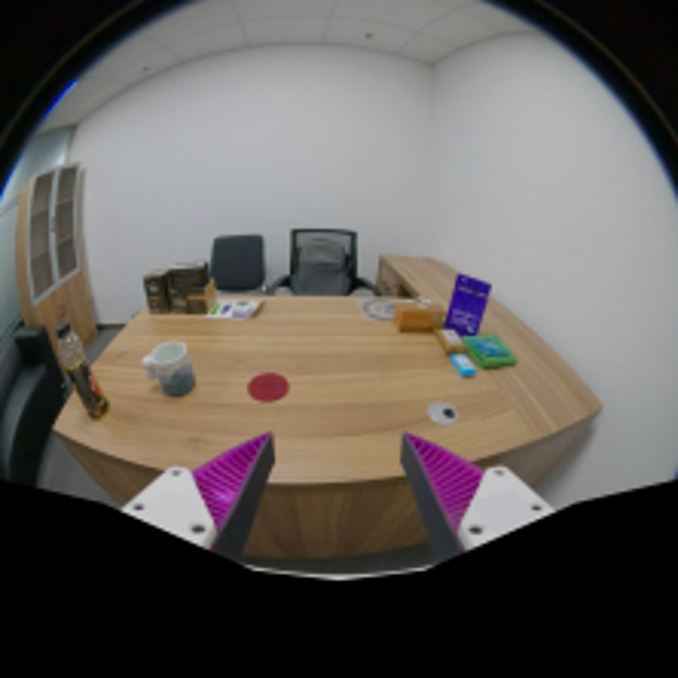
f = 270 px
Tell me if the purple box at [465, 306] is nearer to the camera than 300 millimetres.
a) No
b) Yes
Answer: a
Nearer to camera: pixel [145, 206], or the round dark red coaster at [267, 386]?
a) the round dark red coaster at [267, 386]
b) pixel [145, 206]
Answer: a
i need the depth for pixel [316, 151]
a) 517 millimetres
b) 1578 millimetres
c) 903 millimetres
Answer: b
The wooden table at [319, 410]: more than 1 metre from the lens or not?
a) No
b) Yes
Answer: a
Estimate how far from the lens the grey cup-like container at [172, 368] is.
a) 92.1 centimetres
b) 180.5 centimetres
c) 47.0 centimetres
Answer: c
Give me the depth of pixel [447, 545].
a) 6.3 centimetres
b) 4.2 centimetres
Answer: a
